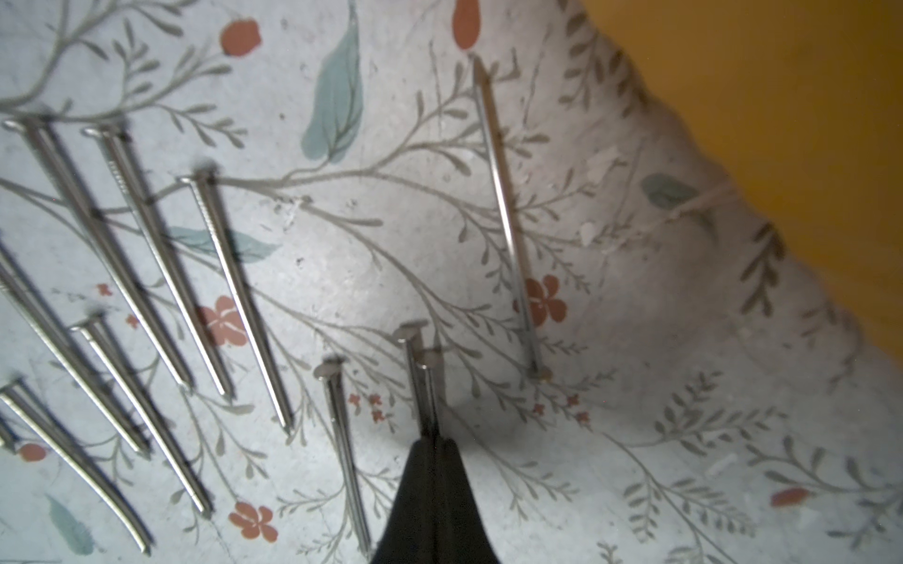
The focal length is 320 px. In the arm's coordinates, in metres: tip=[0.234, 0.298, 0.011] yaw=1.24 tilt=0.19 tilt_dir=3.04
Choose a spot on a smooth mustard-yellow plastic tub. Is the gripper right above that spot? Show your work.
Smooth mustard-yellow plastic tub: pixel (779, 81)
Going straight down, the gripper lands at: (441, 444)
Error right in the image: about 0.068 m
Error up in the image: about 0.094 m
Image right, in the arm's axes = (cos(yaw), sin(yaw)) = (cos(1.24), sin(1.24)) = (0.325, 0.946)
Image up, in the arm's axes = (-sin(yaw), cos(yaw)) = (-0.946, 0.325)
Move = error right * image right + error up * image up = 0.068 * (0.325, 0.946) + 0.094 * (-0.946, 0.325) = (-0.067, 0.095) m
Goal = tip + move = (0.234, 0.298) + (-0.067, 0.095) = (0.167, 0.393) m
Length of the move = sqrt((-0.067)^2 + 0.095^2) = 0.116 m
Lined up (within 0.02 m)? 0.116 >= 0.02, so no
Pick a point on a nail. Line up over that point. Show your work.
Nail: pixel (89, 327)
Going straight down, the gripper lands at: (441, 444)
Error right in the image: about -0.099 m
Error up in the image: about 0.037 m
Image right, in the arm's axes = (cos(yaw), sin(yaw)) = (cos(1.24), sin(1.24)) = (0.325, 0.946)
Image up, in the arm's axes = (-sin(yaw), cos(yaw)) = (-0.946, 0.325)
Move = error right * image right + error up * image up = -0.099 * (0.325, 0.946) + 0.037 * (-0.946, 0.325) = (-0.067, -0.082) m
Goal = tip + move = (0.234, 0.298) + (-0.067, -0.082) = (0.167, 0.216) m
Length of the move = sqrt((-0.067)^2 + (-0.082)^2) = 0.106 m
Lined up before moving (within 0.02 m)? 0.106 >= 0.02, so no
